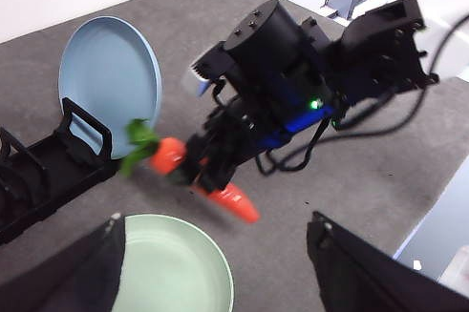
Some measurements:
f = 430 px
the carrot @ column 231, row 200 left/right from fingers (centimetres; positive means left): -1.6
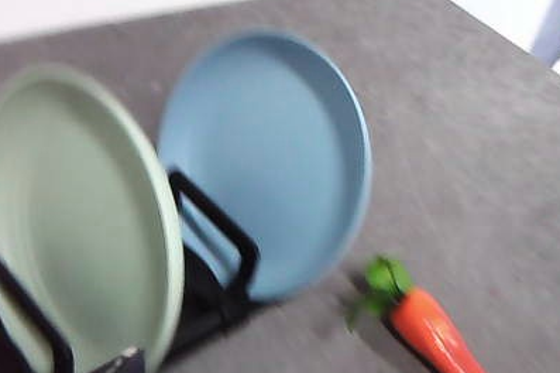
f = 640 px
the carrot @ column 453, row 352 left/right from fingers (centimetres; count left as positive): -7.1
